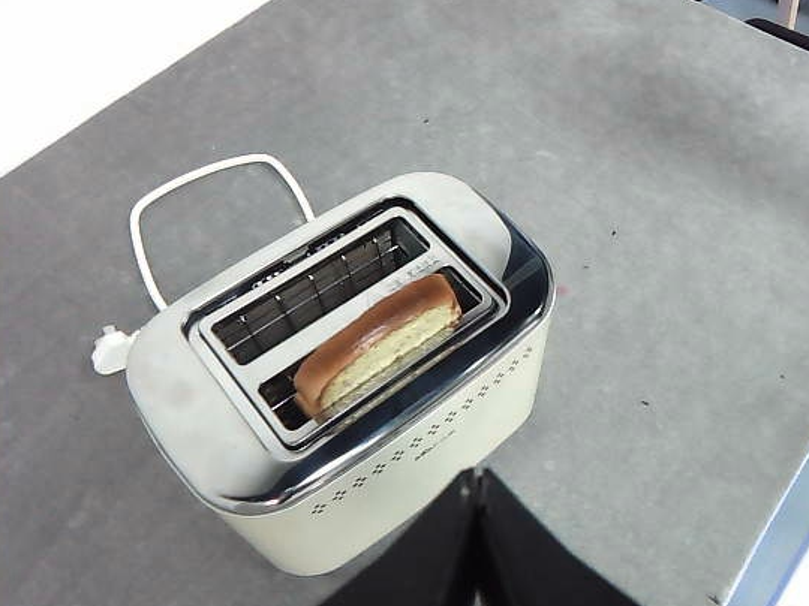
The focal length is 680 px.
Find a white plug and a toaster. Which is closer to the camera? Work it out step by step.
White plug: pixel (113, 346), depth ≈ 57.4 cm
Toaster: pixel (309, 491), depth ≈ 35.9 cm
Compare the depths: 35.9 < 57.4
Answer: toaster
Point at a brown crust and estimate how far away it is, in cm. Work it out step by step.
Location: (426, 294)
Edges: (296, 396), (449, 285)
Apparent size = sqrt((449 - 296)^2 + (396 - 285)^2) = 189 px
Actual size ≈ 10.2 cm
Depth = focal length * actual size / apparent size = 680 * 10.2 / 189 = 36.7 cm
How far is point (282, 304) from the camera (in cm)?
44.0
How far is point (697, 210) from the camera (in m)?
0.69
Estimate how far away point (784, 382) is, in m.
0.59
